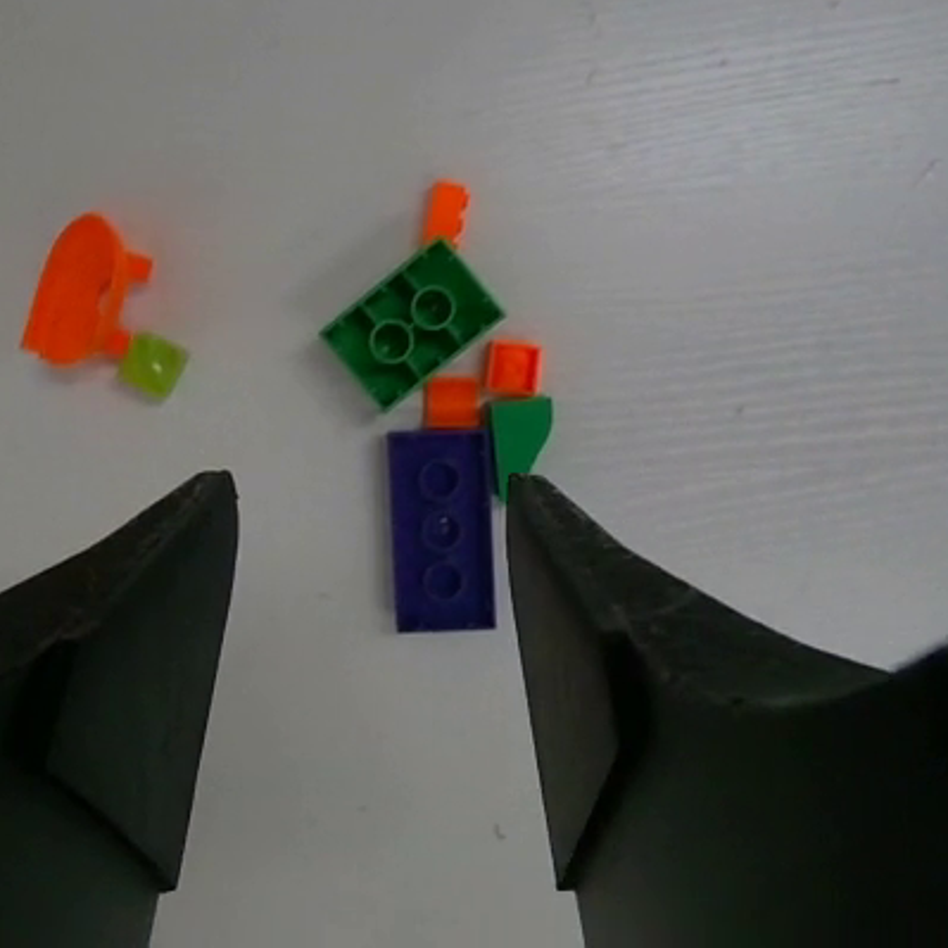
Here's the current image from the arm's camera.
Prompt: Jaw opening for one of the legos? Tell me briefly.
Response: Around 3.1 cm, I'd say.

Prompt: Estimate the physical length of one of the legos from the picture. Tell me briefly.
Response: About 4.8 cm, I think.

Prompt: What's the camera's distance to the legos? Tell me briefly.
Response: Looks like 28.7 cm.

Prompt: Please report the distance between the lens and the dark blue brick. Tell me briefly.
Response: Approximately 29.5 cm.

